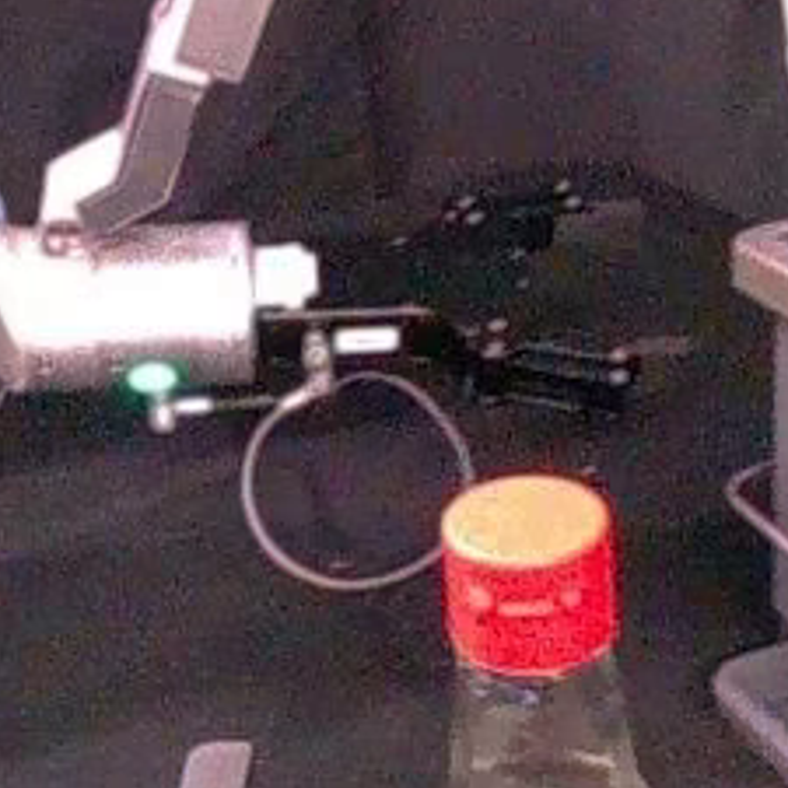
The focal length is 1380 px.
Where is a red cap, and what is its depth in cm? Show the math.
Position in the image: (530, 534)
Edges: (524, 477), (534, 672)
Apparent size = √((534 - 524)² + (672 - 477)²) = 195 px
Actual size ≈ 3.5 cm
Depth = focal length × actual size / apparent size = 1380 × 3.5 / 195 = 24.8 cm
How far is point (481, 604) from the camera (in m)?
0.23
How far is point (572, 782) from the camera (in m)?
0.24
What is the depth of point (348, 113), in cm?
91.8
